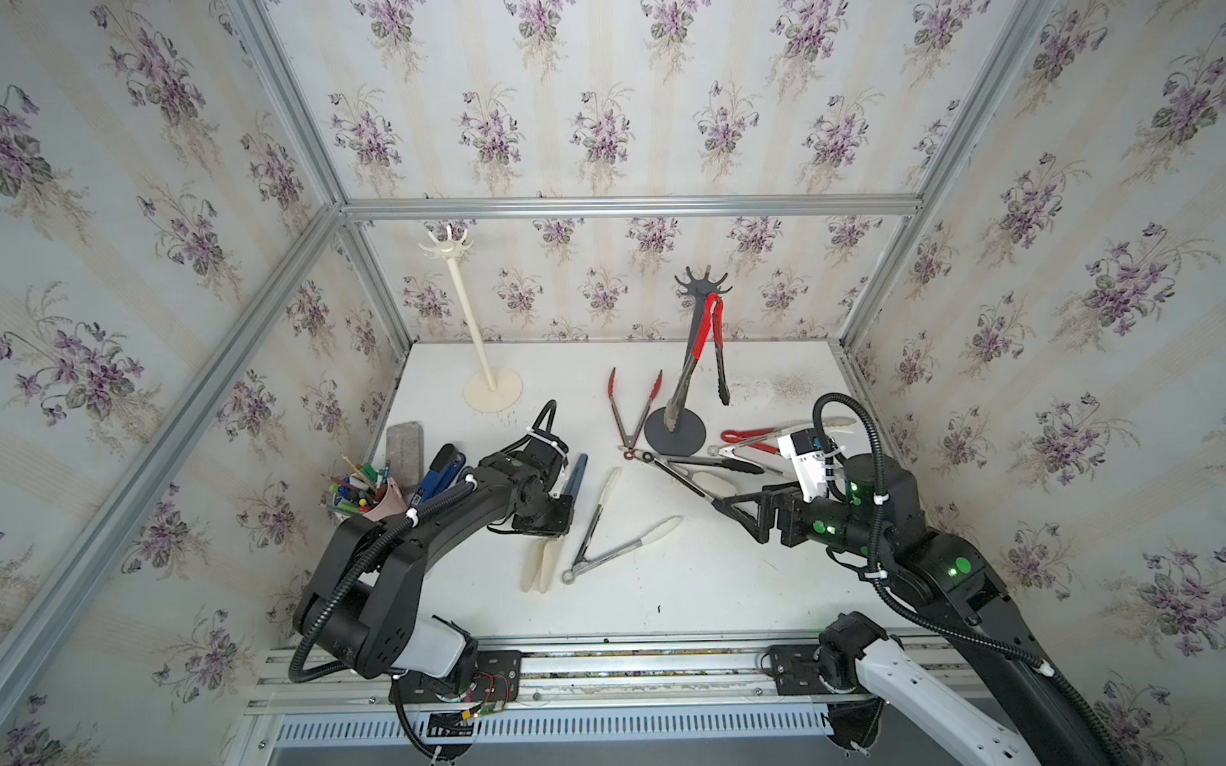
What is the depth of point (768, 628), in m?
0.799
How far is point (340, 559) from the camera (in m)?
0.448
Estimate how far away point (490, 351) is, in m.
1.259
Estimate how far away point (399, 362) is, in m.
1.246
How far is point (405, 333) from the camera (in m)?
1.219
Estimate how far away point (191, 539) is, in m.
0.638
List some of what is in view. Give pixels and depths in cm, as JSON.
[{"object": "red tipped steel tongs", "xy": [628, 439], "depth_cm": 102.5}, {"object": "cream tipped steel tongs", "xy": [581, 563], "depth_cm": 84.5}, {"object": "cream utensil rack stand", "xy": [488, 389], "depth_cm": 112.1}, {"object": "grey whiteboard eraser", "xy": [403, 442], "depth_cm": 99.6}]
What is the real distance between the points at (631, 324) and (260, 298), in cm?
78.4
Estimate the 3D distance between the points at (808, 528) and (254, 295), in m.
0.897
